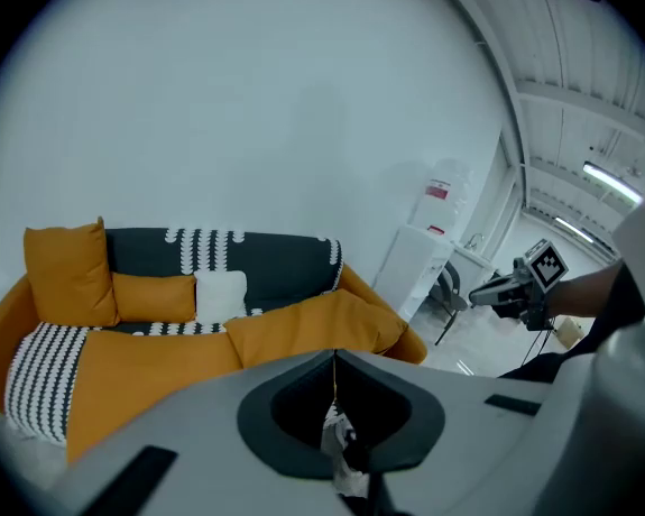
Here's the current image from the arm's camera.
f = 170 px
the point at x=183, y=282 distance from viewpoint = 0.54 m
the point at x=257, y=276 distance from viewpoint = 0.72 m
the point at x=475, y=323 distance from viewpoint = 1.72 m
the point at x=470, y=243 distance from viewpoint = 1.79 m
the point at x=218, y=174 distance from viewpoint = 0.56 m
the point at x=430, y=333 distance from viewpoint = 1.47 m
